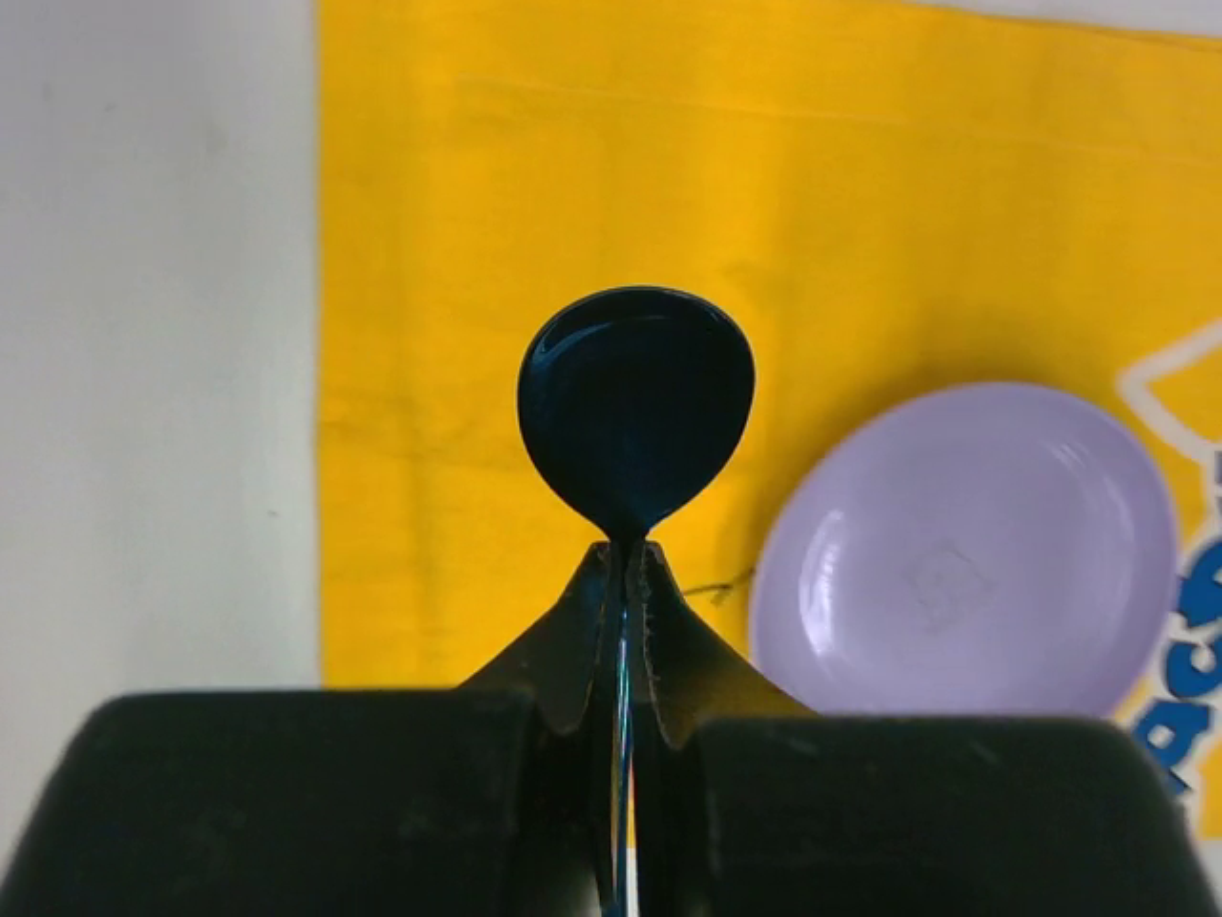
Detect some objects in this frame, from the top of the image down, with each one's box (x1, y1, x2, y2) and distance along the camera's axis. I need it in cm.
- yellow cloth: [319, 0, 1222, 686]; 30.2 cm
- purple plate: [748, 384, 1176, 714]; 34.5 cm

